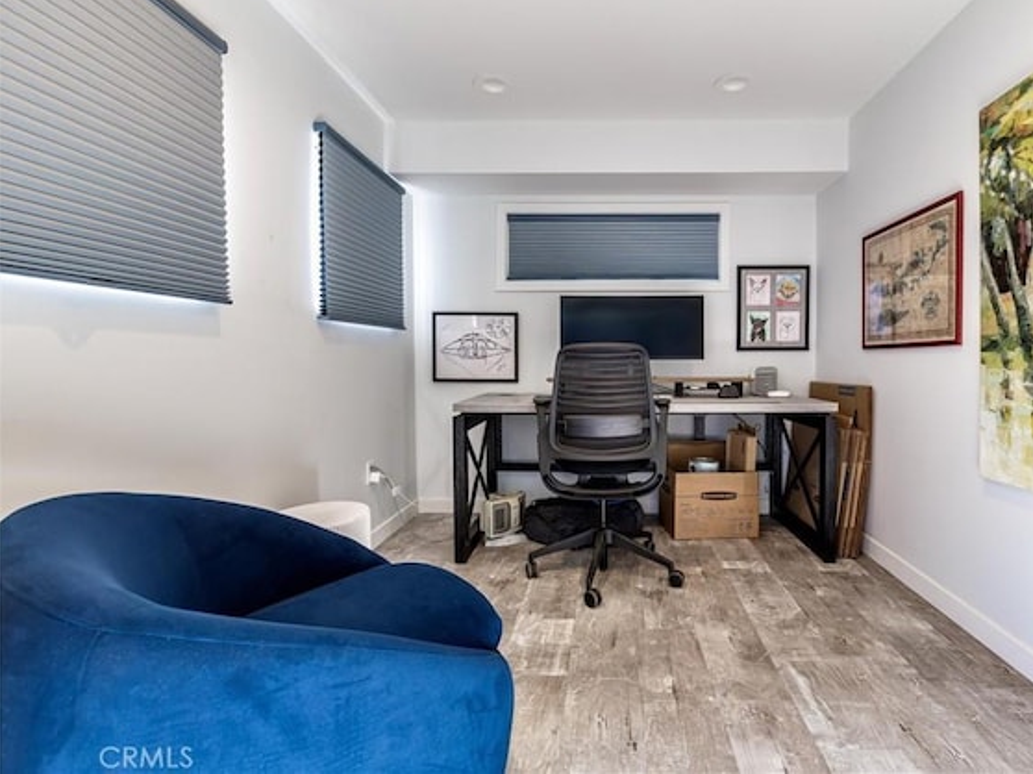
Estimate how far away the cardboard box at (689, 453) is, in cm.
329.9
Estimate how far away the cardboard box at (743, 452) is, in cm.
307.6
